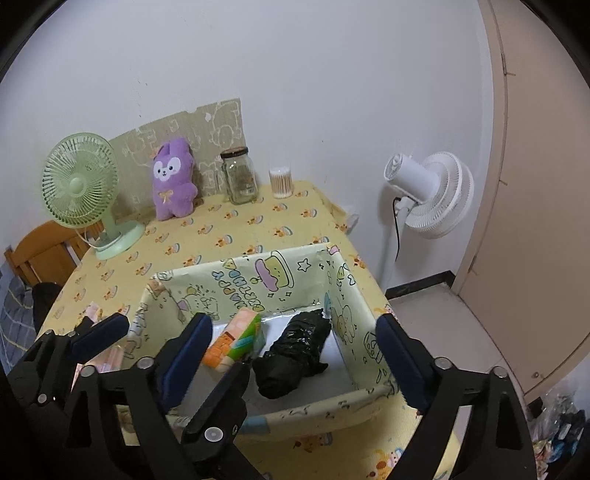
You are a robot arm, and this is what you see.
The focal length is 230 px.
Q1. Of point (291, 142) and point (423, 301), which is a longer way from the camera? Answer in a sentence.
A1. Between point (291, 142) and point (423, 301), the more distant from the lens is point (423, 301).

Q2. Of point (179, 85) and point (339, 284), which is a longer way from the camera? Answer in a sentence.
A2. Between point (179, 85) and point (339, 284), the more distant from the lens is point (179, 85).

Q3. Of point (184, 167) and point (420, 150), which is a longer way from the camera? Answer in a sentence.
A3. Between point (184, 167) and point (420, 150), the more distant from the lens is point (420, 150).

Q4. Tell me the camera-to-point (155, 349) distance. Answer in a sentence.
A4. From the viewpoint of this photo, point (155, 349) is 16.5 centimetres away.

